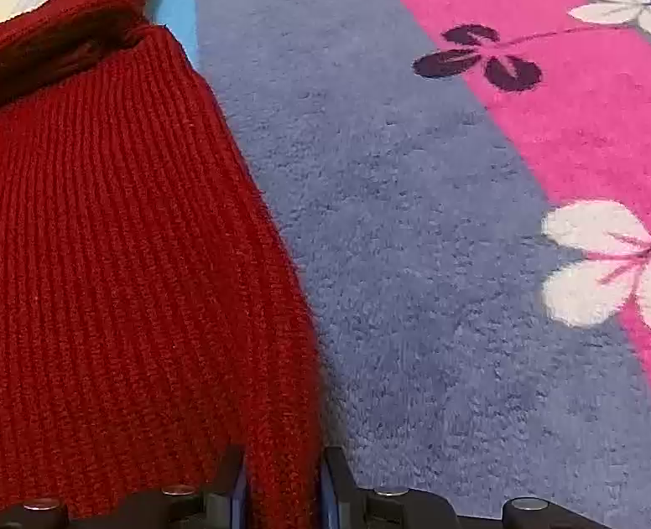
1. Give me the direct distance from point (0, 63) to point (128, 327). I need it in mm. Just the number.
267
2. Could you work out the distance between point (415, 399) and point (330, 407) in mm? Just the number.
25
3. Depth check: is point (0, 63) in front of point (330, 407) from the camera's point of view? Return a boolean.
false
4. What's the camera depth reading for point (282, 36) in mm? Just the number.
348
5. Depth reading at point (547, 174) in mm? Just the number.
229
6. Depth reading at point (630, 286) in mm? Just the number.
189
